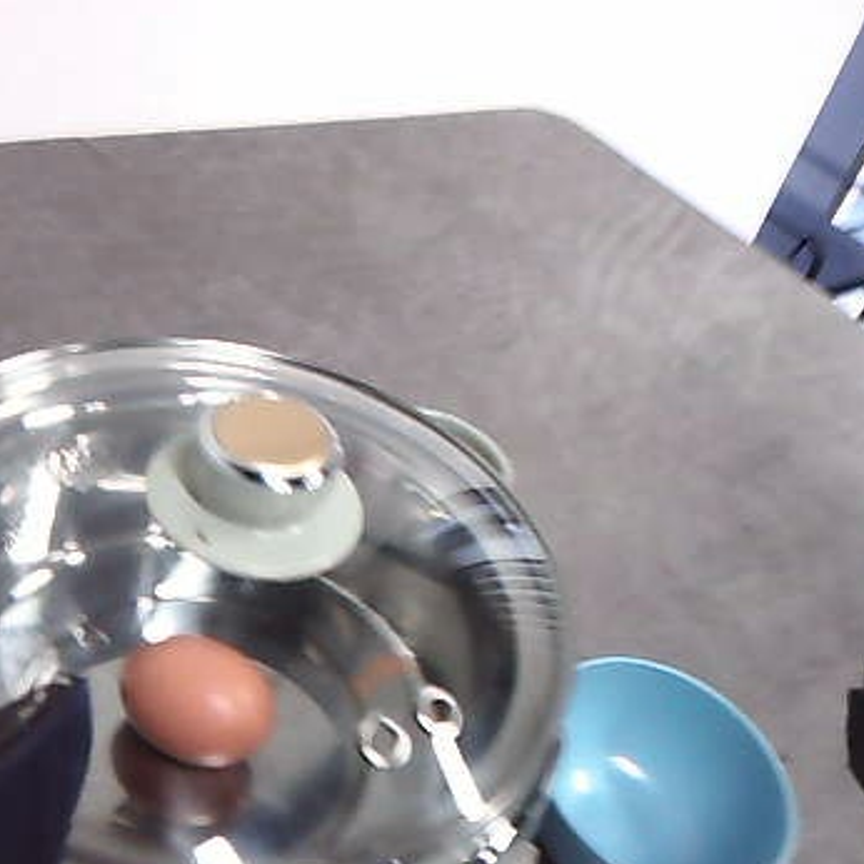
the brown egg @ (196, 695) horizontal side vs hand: Left
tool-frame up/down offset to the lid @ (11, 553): 9.8 cm down
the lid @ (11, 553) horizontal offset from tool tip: 16.8 cm to the left
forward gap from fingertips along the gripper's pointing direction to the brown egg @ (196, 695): 24.1 cm
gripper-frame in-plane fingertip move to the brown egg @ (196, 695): 10.1 cm to the left, 14.6 cm down
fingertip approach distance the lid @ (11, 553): 26.0 cm
